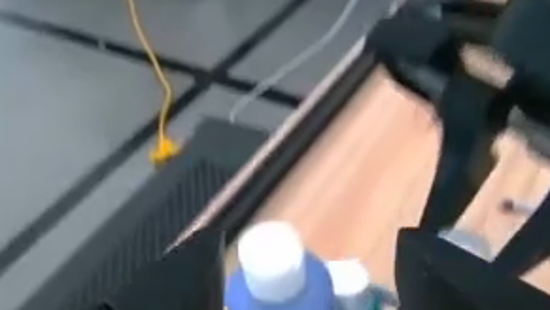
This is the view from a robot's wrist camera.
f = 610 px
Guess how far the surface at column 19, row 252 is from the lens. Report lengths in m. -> Close to 1.657 m.
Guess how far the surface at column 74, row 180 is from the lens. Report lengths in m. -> Close to 1.858 m.
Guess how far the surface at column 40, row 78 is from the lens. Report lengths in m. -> Close to 2.314 m.
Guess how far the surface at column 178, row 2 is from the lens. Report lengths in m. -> Close to 2.645 m.
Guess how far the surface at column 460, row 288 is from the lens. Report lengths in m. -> Close to 0.080 m.
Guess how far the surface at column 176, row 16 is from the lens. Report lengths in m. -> Close to 2.563 m.
